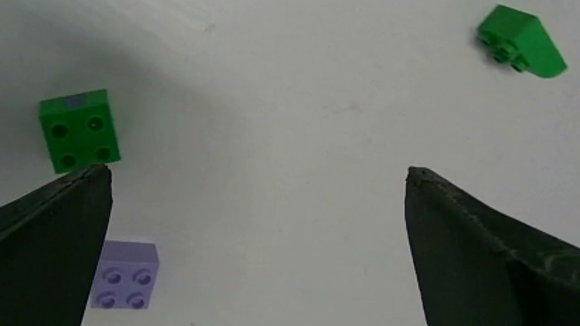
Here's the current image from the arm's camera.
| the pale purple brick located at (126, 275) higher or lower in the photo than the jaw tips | lower |
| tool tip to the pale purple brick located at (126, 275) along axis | 0.04 metres |
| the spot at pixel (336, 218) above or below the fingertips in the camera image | below |
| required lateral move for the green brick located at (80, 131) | left |
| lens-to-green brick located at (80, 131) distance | 0.25 metres |
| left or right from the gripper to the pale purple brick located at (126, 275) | left |
